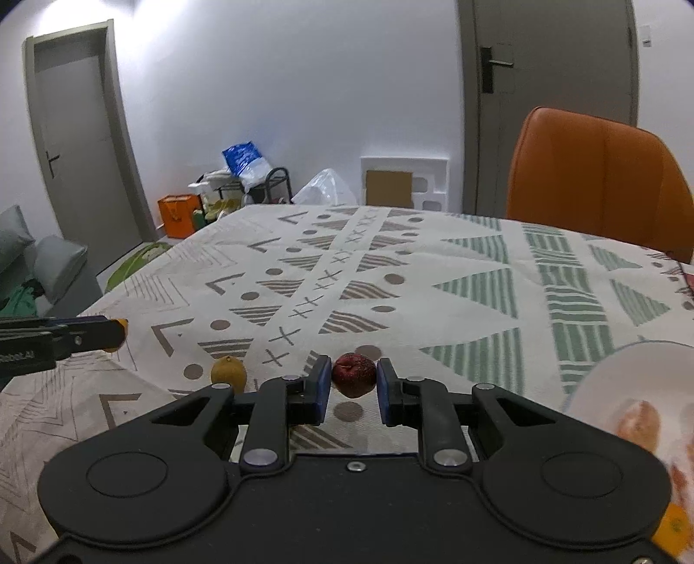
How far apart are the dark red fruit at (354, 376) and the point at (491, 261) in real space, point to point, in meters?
About 0.233 m
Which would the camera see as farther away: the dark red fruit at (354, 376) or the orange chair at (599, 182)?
The orange chair
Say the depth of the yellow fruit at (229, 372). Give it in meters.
About 0.193 m
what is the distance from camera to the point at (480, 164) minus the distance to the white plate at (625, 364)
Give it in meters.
About 1.269 m
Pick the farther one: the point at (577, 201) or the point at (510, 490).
The point at (577, 201)
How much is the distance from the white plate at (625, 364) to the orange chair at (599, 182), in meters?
About 0.556 m
